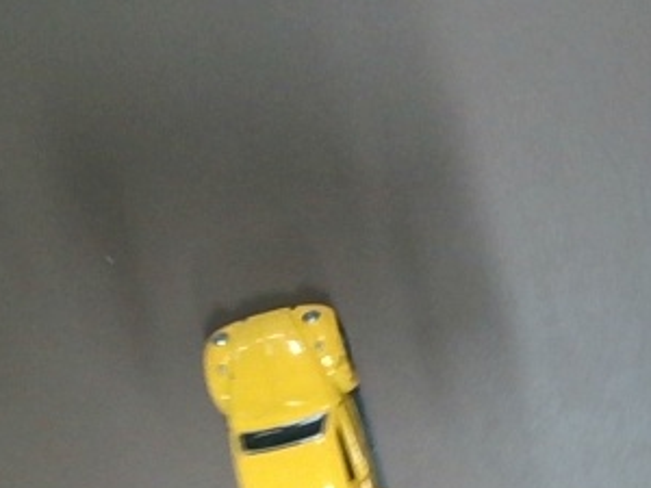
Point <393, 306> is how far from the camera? I'd say 28.3 centimeters.
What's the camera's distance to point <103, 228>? It's about 29.8 centimeters away.
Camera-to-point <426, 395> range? Estimated at 28.1 centimeters.
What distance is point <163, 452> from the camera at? Maybe 29.6 centimeters.
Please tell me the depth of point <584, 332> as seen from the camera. It's roughly 27.3 centimeters from the lens.
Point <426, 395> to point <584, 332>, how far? Close to 5.7 centimeters.
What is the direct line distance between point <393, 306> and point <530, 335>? About 4.7 centimeters, straight-line.
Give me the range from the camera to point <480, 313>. 27.8 centimeters, roughly.
